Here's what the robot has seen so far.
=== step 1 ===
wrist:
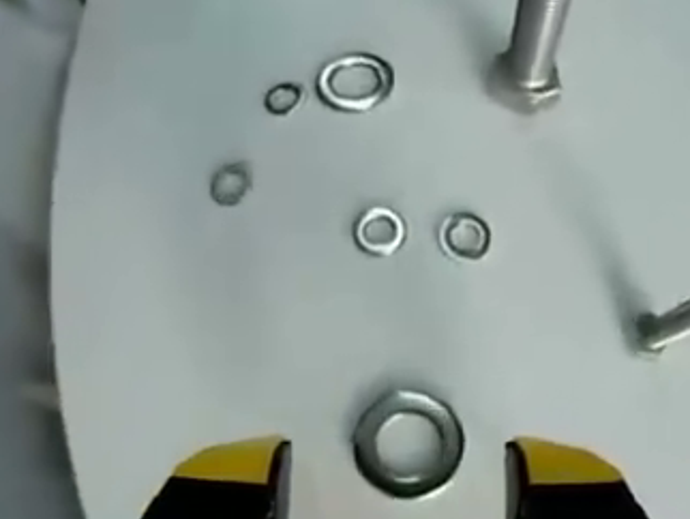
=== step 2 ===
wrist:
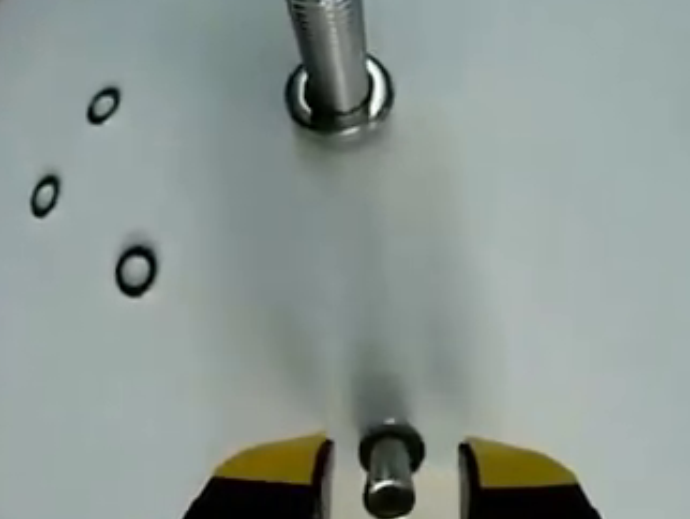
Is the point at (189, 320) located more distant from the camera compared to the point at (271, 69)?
Nope

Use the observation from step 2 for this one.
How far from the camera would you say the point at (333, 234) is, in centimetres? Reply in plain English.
I'd estimate 14.7 centimetres.

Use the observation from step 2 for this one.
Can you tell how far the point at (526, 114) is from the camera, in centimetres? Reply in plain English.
Around 15.1 centimetres.

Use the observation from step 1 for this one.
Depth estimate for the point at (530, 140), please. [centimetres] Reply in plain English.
About 16.7 centimetres.

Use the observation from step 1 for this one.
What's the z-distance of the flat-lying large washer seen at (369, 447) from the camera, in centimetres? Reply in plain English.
Depth: 13.7 centimetres.

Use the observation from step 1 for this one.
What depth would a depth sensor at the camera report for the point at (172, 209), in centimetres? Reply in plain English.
Roughly 18.2 centimetres from the viewpoint.

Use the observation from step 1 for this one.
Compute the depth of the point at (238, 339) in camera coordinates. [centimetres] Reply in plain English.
The depth is 15.7 centimetres.

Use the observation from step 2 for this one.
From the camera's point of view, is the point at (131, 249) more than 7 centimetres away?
Yep

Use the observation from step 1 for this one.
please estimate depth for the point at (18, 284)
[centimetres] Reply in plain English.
The camera is 18.7 centimetres from the point at (18, 284).

